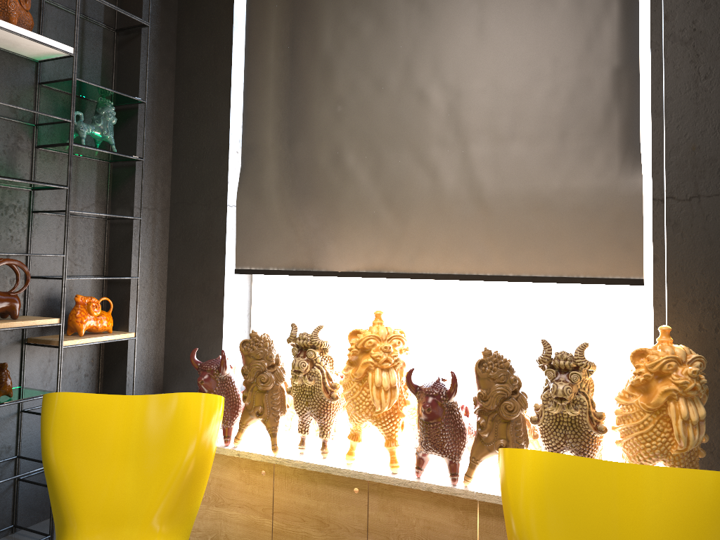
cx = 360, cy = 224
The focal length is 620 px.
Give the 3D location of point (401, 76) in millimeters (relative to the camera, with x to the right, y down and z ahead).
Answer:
(220, -778, 3272)

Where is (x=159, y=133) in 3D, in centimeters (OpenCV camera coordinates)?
(-123, -56, 380)

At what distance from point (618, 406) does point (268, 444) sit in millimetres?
1551

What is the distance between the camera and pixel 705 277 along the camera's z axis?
2.43m

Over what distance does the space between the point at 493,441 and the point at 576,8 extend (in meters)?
1.99

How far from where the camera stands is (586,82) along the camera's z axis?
288cm

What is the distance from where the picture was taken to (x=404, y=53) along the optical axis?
3.28 m

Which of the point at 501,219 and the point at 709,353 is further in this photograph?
the point at 501,219

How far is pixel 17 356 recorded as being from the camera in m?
3.13

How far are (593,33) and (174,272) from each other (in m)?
2.68

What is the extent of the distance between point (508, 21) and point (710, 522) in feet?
7.65

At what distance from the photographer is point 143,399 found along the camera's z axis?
7.52 ft

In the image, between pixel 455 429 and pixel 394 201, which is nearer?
pixel 455 429

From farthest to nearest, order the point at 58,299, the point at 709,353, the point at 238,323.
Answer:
1. the point at 238,323
2. the point at 58,299
3. the point at 709,353

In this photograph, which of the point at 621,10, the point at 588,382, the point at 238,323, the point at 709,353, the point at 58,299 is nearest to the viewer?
the point at 588,382

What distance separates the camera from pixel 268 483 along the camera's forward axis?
8.99 ft

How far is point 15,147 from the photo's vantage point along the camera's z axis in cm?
313

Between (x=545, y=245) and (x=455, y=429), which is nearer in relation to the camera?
(x=455, y=429)

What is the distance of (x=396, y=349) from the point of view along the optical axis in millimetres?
2499

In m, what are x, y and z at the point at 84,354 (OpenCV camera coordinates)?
(-1.55, 0.73, 3.50)

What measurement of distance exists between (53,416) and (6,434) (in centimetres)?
117

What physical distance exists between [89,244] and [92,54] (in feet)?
3.57

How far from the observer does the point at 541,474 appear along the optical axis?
1595mm
